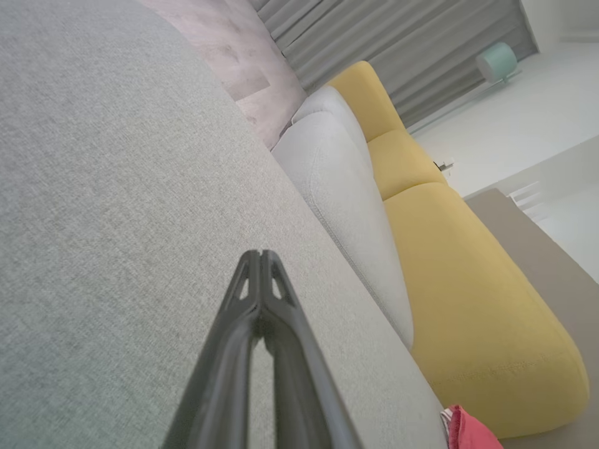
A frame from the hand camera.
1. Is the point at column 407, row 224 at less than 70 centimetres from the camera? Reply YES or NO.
NO.
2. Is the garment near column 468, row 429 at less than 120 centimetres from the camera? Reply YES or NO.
YES.
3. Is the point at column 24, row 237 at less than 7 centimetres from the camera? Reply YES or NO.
NO.
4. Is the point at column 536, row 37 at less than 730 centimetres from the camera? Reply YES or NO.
YES.
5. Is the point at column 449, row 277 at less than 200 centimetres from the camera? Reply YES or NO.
YES.
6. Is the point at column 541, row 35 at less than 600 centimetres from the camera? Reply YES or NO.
YES.
